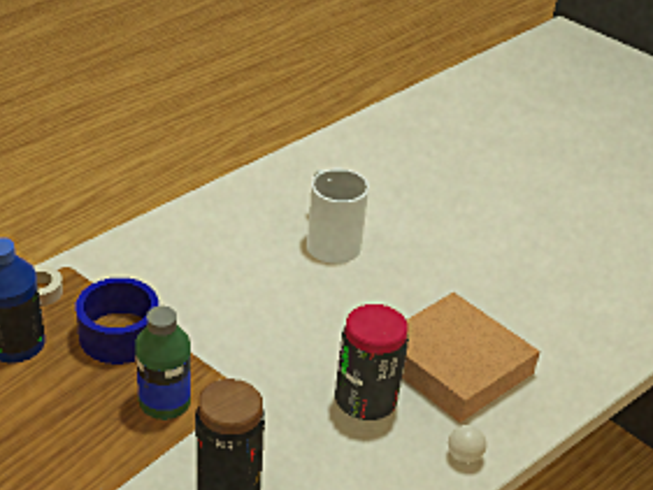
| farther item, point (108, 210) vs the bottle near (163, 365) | point (108, 210) |
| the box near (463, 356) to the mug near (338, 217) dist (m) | 0.23 |
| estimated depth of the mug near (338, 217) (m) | 1.28 |
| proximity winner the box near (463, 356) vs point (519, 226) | box near (463, 356) |
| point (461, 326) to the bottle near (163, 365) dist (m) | 0.34 |
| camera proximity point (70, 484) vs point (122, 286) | point (70, 484) |
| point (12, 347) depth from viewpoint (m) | 1.13 |
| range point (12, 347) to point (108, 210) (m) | 1.45 |
